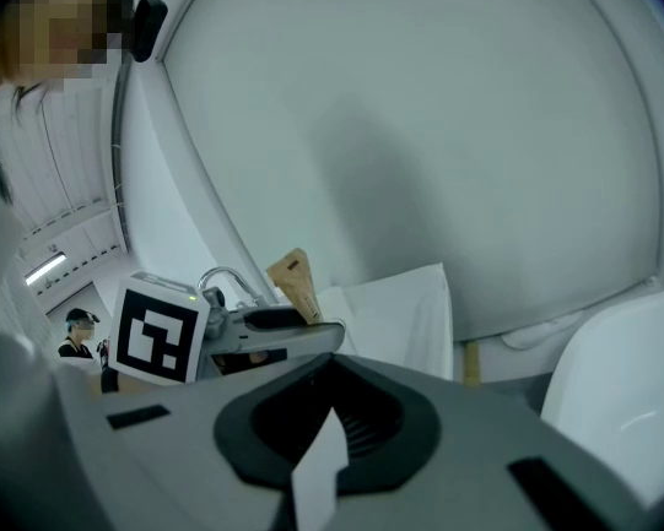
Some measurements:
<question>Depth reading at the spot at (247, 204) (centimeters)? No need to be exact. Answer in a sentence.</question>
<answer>From the viewpoint of this photo, the spot at (247, 204) is 70 centimeters away.</answer>
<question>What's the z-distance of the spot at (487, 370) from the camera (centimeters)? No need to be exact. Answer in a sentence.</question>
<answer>The camera sees the spot at (487, 370) at a depth of 38 centimeters.</answer>
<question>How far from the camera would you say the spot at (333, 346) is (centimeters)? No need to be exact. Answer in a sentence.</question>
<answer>The camera is separated from the spot at (333, 346) by 18 centimeters.</answer>
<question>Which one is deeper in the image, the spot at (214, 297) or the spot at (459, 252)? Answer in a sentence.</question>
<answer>Ranking the spot at (459, 252) and the spot at (214, 297) by depth, the farther comes out as the spot at (459, 252).</answer>
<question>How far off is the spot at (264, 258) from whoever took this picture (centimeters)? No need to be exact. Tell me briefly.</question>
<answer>The scene depth at the spot at (264, 258) is 80 centimeters.</answer>
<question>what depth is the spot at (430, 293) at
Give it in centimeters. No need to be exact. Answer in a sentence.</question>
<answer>The range from the camera to the spot at (430, 293) is 30 centimeters.</answer>
